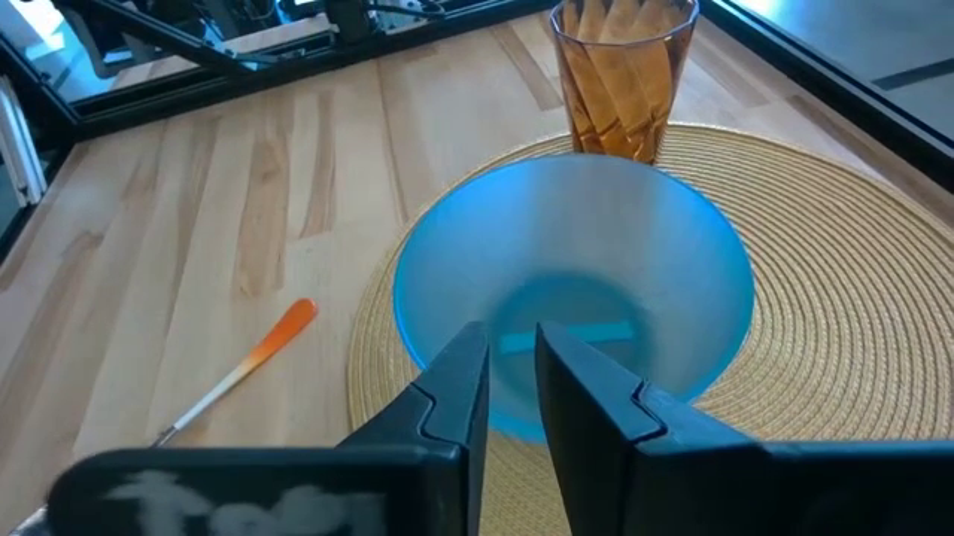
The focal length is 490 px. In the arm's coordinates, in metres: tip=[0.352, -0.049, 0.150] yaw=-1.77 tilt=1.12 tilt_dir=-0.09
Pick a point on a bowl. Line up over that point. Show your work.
Bowl: at (596, 253)
Spot straight below the gripper: (573, 532)
Offset right in the picture ≈ 0.037 m
Offset up in the picture ≈ 0.156 m
Picture right, in the arm's axes = (cos(yaw), sin(yaw)) = (cos(-1.77), sin(-1.77)) = (-0.198, -0.980)
Picture up, in the arm's axes = (-sin(yaw), cos(yaw)) = (0.980, -0.198)
Move = offset right × picture right + offset up × picture up = 0.037 × (-0.198, -0.980) + 0.156 × (0.980, -0.198) = (0.146, -0.067) m
Goal = tip + move = (0.352, -0.049) + (0.146, -0.067) = (0.498, -0.116) m
Distance to move = √(0.146² + (-0.067)²) = 0.161 m
Lined up to begin with (within 0.02 m)? 0.161 ≥ 0.02, so no
